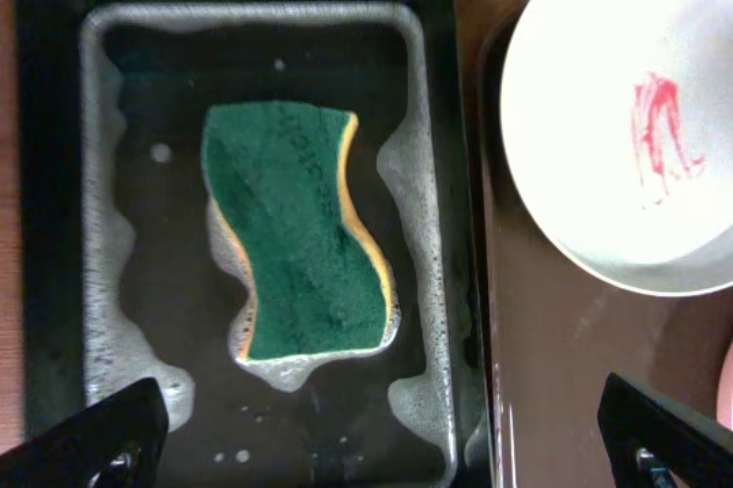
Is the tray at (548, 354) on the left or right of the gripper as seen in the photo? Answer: right
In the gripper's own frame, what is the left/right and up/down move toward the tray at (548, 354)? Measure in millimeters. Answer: 86 millimeters right, 82 millimeters down
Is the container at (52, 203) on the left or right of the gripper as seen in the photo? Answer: left
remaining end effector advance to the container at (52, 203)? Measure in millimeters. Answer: approximately 126 millimeters
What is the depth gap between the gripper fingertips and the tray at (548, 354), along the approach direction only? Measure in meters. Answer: approximately 0.113 meters
